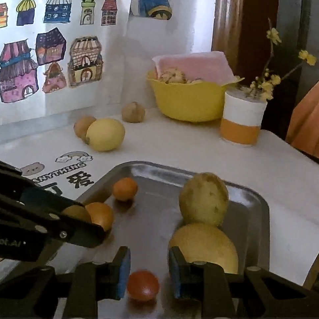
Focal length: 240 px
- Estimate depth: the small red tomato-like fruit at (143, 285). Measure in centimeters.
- 15.7 cm.
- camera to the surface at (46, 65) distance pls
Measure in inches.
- 15.5 in.
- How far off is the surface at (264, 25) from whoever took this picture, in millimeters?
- 587 mm.
